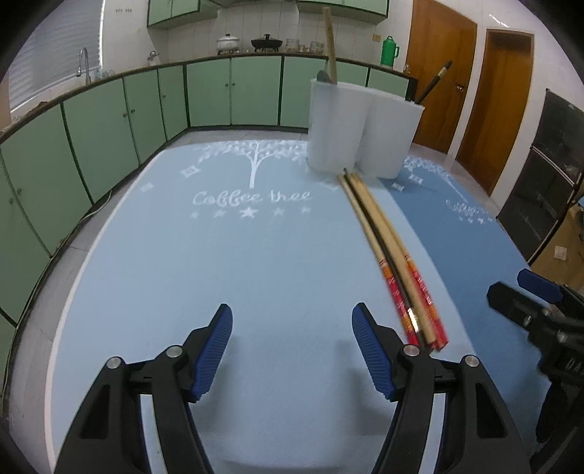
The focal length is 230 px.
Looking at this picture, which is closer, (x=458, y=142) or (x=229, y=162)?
(x=229, y=162)

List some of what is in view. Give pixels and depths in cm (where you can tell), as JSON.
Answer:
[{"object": "light blue mat", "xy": [219, 263], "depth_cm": 17.3}, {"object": "wooden utensil", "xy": [330, 44]}, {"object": "dark chopstick", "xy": [434, 82], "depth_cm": 19.8}, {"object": "white two-compartment holder", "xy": [361, 124], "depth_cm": 23.9}]

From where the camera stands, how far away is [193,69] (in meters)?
1.429

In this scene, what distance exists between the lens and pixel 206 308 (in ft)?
0.474

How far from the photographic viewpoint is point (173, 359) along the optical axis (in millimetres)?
65

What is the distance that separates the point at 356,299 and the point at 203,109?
7.535ft

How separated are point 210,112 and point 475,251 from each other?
228.1 centimetres

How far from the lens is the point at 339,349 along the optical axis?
0.132 meters

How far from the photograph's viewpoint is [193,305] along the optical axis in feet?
0.476

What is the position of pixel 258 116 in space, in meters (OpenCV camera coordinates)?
(-0.306, -1.220, 1.800)

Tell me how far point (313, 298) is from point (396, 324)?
0.066 metres

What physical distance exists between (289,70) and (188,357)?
6.807 feet

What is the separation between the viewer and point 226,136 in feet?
5.810

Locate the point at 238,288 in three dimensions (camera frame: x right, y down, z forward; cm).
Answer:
(-3.9, 3.0, 15.9)

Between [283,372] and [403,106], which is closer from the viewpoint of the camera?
[283,372]

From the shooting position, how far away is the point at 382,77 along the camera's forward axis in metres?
1.375

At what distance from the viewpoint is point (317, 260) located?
0.598ft

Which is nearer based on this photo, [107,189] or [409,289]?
[409,289]
